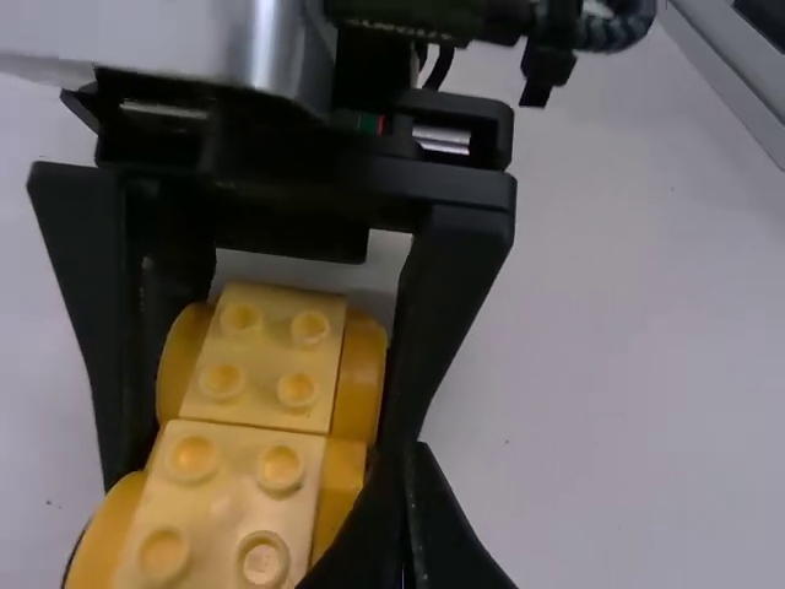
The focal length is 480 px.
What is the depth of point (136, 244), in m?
0.102
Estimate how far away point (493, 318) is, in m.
0.181
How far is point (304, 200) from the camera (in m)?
0.106
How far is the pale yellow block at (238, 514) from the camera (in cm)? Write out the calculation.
True span ≈ 3.2 cm
Edges: (140, 503), (313, 524)
Apparent span = √((313 − 140)² + (524 − 503)²) = 174 px
Depth = focal length × true span / apparent span = 480 × 3.2 / 174 = 8.8 cm
